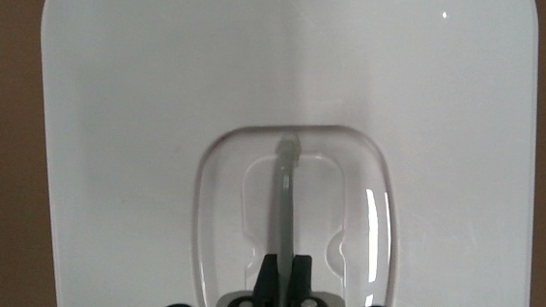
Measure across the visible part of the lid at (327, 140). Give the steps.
Physical span ≈ 22.9 cm
Opposite edges: (45, 134), (536, 146)
Span in pixels = sqrt((536 - 45)^2 + (146 - 134)^2) = 491 px
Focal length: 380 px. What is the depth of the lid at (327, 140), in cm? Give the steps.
Depth = focal length * physical span / span in pixels = 380 * 22.9 / 491 = 17.7 cm
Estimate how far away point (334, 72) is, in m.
0.171
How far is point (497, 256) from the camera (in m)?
0.182
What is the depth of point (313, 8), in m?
0.167
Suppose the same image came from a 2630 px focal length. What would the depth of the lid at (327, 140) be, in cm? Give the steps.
Depth = focal length * physical span / span in pixels = 2630 * 22.9 / 491 = 122.7 cm
